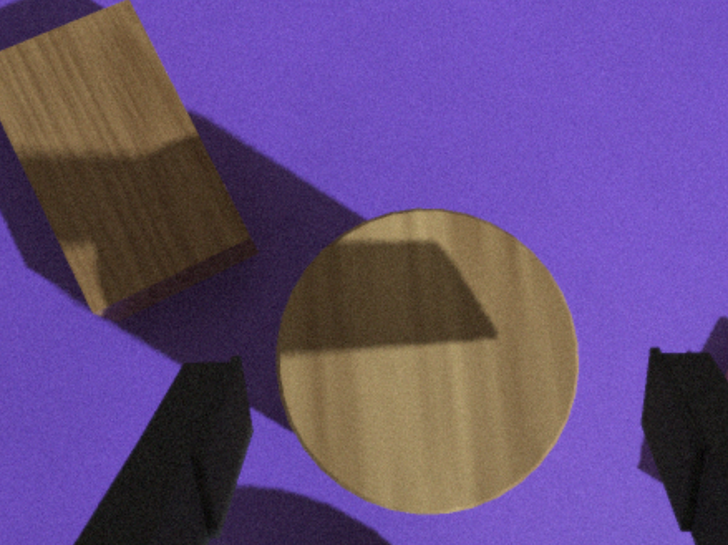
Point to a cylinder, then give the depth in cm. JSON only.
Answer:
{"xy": [427, 361], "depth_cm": 11.4}

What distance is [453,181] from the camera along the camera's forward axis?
6.60 inches

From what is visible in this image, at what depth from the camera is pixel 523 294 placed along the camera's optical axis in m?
0.116

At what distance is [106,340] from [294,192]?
0.048 meters

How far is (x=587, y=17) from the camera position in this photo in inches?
6.89

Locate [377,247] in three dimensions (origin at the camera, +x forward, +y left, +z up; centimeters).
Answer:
(11.6, -0.2, 0.4)

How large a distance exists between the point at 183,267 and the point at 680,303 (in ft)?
0.342

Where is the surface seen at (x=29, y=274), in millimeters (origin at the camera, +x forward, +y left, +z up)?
(161, 67, 0)

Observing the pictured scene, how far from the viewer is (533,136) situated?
170 mm

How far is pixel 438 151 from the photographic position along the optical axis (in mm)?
169

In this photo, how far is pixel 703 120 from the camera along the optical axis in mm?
172

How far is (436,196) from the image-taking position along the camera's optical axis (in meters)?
0.167

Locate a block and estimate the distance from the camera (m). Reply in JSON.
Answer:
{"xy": [115, 161], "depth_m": 0.149}

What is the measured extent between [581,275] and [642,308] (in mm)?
15

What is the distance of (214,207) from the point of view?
149mm
